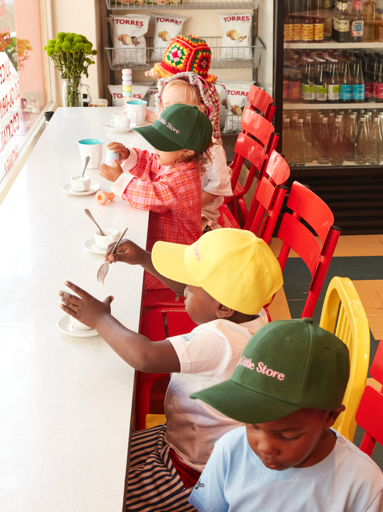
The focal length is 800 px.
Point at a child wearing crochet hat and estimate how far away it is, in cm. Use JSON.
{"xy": [207, 102], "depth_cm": 237.4}
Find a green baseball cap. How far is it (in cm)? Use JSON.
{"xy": [283, 373], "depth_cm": 115.8}
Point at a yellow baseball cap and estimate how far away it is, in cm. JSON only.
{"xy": [223, 267], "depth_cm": 143.3}
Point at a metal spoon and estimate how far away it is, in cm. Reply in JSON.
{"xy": [106, 264], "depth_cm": 161.9}
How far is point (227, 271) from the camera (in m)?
1.432
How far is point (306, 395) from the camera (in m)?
1.154
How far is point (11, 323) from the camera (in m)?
1.497
